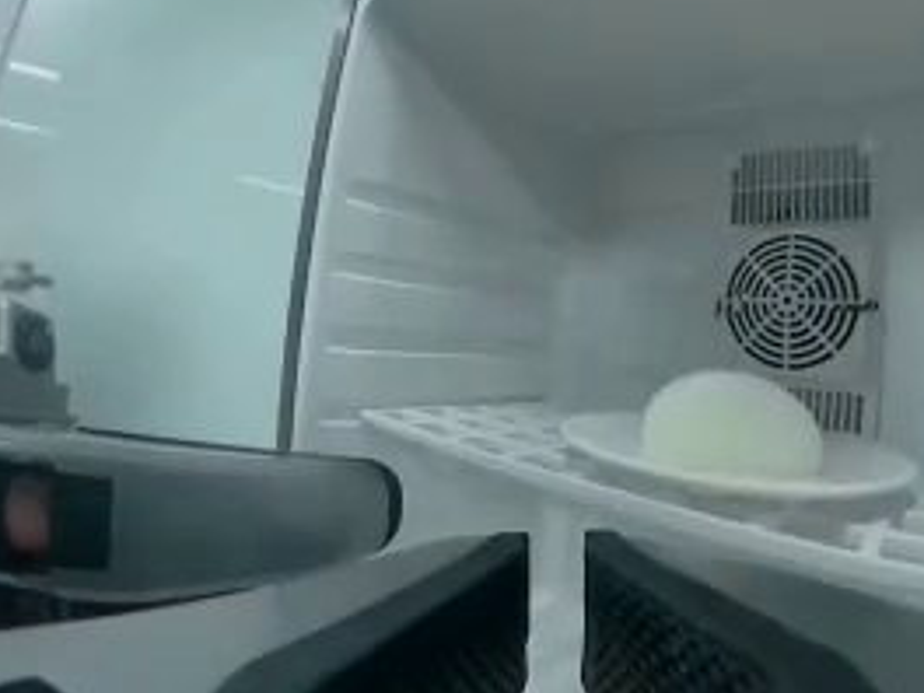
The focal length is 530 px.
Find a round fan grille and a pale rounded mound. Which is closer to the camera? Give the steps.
Round fan grille: pixel (792, 306), depth ≈ 29.5 cm
Pale rounded mound: pixel (733, 418), depth ≈ 19.3 cm
Comparison: 19.3 < 29.5
Answer: pale rounded mound
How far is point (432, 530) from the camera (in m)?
0.311
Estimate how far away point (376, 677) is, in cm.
6.3
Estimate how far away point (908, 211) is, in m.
0.264
